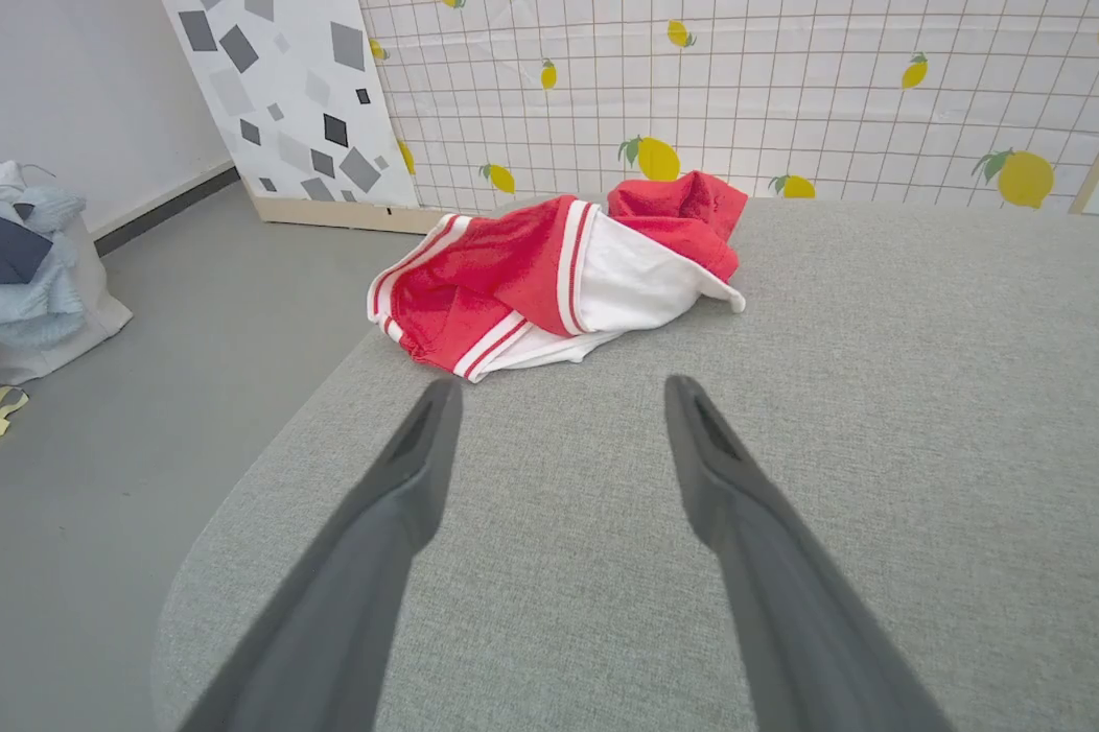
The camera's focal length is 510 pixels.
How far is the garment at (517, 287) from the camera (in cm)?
34.3
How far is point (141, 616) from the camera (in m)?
0.633
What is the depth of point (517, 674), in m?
0.202
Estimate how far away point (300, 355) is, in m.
1.011
